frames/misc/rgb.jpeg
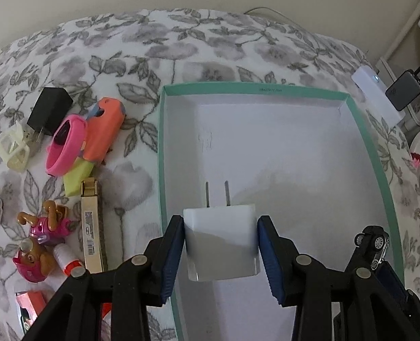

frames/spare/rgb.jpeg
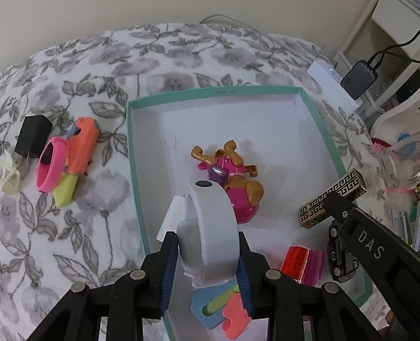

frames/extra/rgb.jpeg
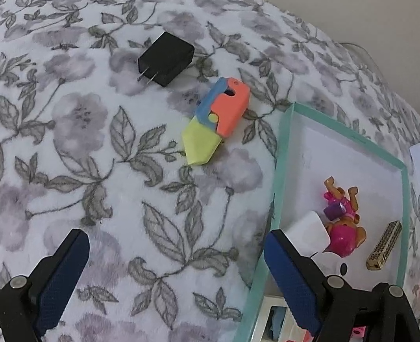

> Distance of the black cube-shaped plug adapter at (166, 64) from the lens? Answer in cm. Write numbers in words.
Twenty-three centimetres.
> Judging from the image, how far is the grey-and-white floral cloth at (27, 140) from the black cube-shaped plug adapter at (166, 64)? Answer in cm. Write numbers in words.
Sixteen centimetres.
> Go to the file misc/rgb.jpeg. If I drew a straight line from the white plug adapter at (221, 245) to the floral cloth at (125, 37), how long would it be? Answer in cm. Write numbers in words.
Thirty-two centimetres.
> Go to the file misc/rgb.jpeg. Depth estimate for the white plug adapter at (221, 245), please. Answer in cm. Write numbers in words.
Eleven centimetres.
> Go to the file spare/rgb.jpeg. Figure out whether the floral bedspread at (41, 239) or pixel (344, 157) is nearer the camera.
The floral bedspread at (41, 239).
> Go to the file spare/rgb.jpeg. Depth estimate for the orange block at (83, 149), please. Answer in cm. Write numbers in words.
Eighteen centimetres.
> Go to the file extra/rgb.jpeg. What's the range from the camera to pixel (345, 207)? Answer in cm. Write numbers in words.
Twenty-two centimetres.
